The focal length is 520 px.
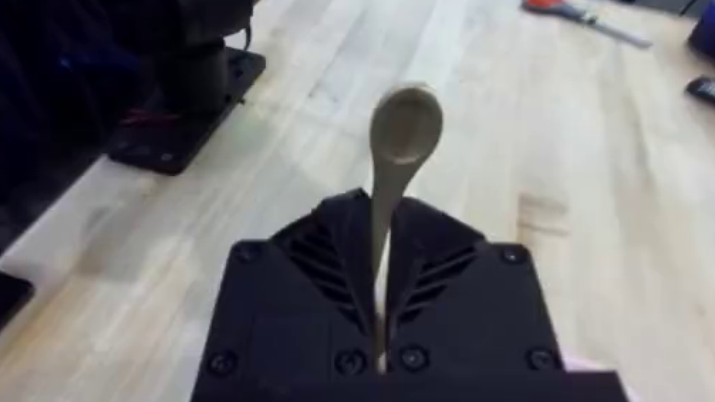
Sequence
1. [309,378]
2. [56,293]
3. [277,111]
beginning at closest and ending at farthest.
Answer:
[309,378]
[56,293]
[277,111]

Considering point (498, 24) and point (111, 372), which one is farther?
point (498, 24)

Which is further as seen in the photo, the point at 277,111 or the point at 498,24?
the point at 498,24

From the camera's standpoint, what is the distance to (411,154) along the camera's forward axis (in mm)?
187

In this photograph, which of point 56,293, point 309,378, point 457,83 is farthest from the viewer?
point 457,83

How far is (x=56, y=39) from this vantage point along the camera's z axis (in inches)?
44.29

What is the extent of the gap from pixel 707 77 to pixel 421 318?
2.319ft

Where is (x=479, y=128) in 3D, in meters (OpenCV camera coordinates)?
(0.130, -0.077, 0.547)

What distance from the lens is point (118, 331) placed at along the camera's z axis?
0.342m

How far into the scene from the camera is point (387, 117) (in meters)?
0.183

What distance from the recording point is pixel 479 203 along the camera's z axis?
46.3 cm

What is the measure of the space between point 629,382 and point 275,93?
417 mm

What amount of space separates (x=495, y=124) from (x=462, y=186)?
0.391 feet

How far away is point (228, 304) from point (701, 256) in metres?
0.446

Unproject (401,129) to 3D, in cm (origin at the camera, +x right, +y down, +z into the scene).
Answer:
(1.6, -2.5, 18.5)

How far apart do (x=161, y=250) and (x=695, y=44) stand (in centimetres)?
77.5

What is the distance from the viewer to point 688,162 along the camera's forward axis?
1.787 ft

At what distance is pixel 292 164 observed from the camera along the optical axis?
477 millimetres

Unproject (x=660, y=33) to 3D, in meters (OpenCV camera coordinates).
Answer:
(0.474, -0.263, 0.790)

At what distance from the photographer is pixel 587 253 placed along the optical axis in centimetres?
43.0

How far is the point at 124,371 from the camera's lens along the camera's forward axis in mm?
323

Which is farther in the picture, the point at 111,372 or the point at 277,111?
the point at 277,111

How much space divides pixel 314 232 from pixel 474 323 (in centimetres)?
6.3
